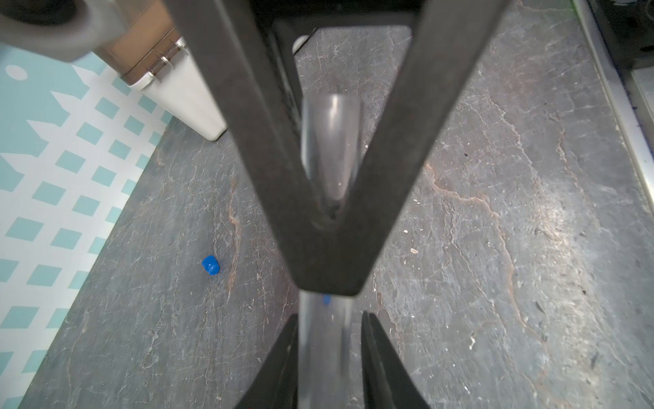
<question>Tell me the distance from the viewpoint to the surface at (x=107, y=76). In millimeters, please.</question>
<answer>Its depth is about 469 mm.</answer>
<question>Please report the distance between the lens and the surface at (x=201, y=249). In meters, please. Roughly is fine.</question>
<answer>The camera is 0.32 m from the surface at (x=201, y=249).</answer>
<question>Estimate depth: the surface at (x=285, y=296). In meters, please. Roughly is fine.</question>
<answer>Somewhere near 0.24 m.</answer>
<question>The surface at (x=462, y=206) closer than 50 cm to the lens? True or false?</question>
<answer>True</answer>
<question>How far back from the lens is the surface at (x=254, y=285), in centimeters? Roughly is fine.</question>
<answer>Approximately 26 cm.</answer>
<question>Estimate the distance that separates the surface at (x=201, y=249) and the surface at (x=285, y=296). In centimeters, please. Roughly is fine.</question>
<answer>It's about 16 cm.</answer>
